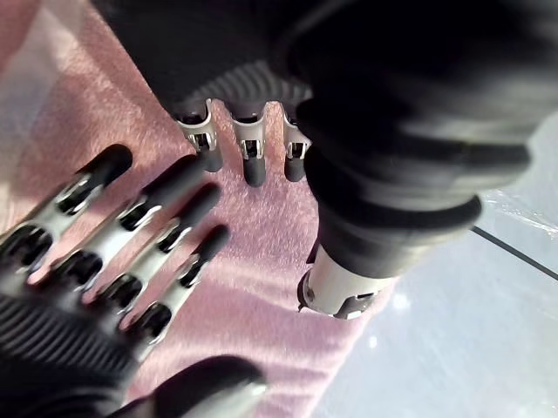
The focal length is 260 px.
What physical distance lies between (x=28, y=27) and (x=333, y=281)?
245 mm

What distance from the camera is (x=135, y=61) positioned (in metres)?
0.075

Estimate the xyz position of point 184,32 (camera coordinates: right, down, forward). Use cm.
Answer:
(-2.4, -4.4, 6.3)

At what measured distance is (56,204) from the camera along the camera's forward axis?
0.126 meters

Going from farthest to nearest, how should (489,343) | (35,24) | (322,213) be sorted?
(489,343) → (35,24) → (322,213)

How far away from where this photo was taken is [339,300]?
0.110 meters

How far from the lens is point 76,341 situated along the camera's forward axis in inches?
3.90

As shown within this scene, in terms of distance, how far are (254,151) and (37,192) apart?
0.154 meters

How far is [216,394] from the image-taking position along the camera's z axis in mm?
70

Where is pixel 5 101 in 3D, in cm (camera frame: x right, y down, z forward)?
(-18.5, -7.6, 17.2)

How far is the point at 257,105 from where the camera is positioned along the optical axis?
12.7 cm

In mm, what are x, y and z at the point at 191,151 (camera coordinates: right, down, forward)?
(-68, -46, 187)

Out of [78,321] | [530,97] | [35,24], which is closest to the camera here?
[530,97]

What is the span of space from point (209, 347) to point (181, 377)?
133 mm

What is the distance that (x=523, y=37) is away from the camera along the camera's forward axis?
4.1cm

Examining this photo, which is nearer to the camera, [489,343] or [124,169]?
[124,169]

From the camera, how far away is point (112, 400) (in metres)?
0.098

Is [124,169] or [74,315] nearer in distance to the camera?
[74,315]

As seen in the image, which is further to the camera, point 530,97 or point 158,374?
point 158,374

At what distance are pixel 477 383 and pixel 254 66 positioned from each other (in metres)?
0.427

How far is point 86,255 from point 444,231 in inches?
5.59

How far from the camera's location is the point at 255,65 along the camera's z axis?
6.8 cm

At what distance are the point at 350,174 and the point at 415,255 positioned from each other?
3.8 cm
